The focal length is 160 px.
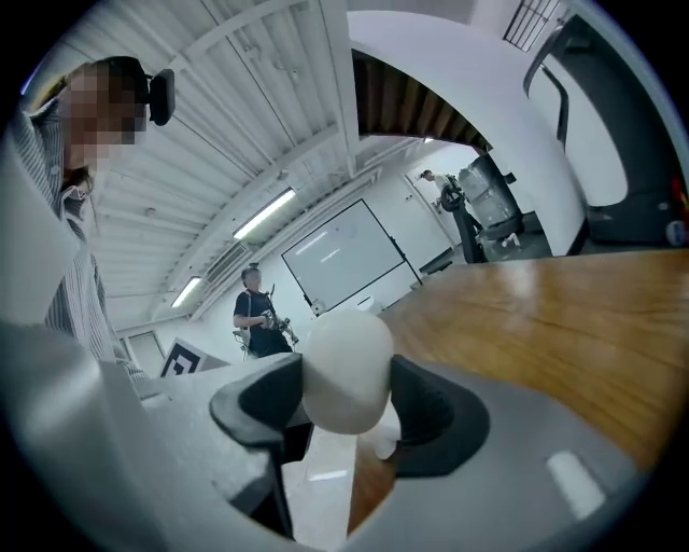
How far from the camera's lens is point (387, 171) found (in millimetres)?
3399

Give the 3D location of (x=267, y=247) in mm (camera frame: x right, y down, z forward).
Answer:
(-1628, -563, 3199)

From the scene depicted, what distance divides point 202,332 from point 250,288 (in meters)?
4.101

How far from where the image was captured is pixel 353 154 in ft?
7.628

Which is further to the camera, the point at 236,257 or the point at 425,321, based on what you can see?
the point at 236,257

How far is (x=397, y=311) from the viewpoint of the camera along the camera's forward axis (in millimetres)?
760

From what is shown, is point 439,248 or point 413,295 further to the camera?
point 439,248

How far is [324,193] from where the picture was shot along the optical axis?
333.7 centimetres

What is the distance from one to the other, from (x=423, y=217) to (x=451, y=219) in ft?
2.202

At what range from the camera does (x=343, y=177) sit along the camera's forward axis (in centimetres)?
315.2

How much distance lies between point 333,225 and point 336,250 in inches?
11.85

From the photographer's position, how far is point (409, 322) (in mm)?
562

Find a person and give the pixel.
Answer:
[257, 314]

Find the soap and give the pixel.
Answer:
[345, 373]

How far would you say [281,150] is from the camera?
1842mm

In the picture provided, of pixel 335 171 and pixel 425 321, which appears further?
pixel 335 171

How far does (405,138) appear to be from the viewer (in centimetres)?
255.5

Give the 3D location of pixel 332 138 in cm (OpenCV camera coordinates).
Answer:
(-18.1, -188.4, 187.2)

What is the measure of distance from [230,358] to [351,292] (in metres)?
4.135
